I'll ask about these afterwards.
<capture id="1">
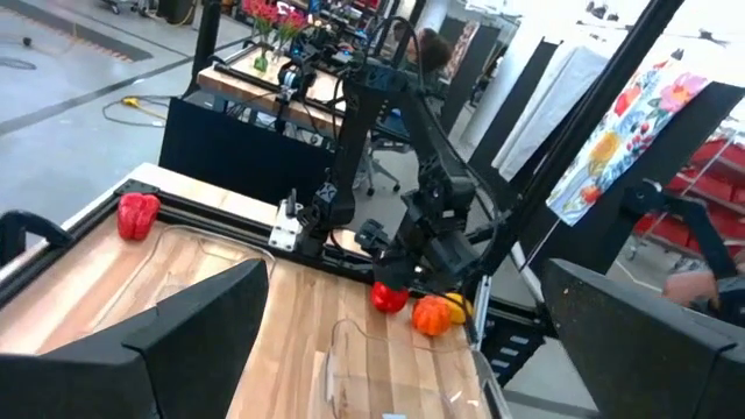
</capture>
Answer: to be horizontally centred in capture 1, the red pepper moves right.
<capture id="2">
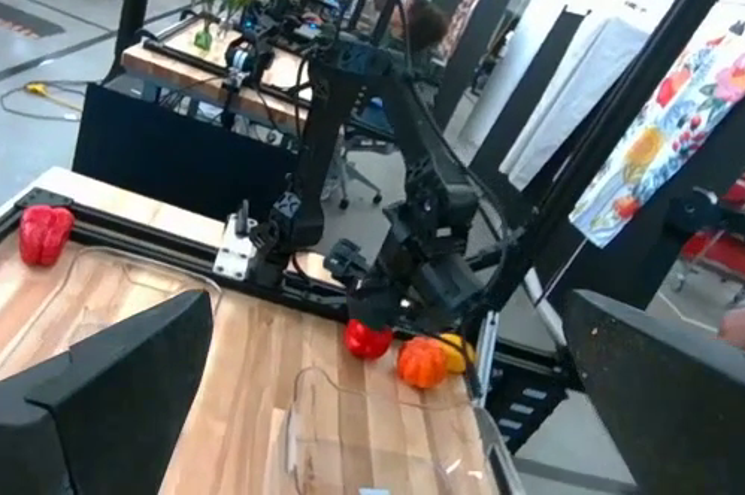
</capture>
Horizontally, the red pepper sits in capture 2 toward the left.
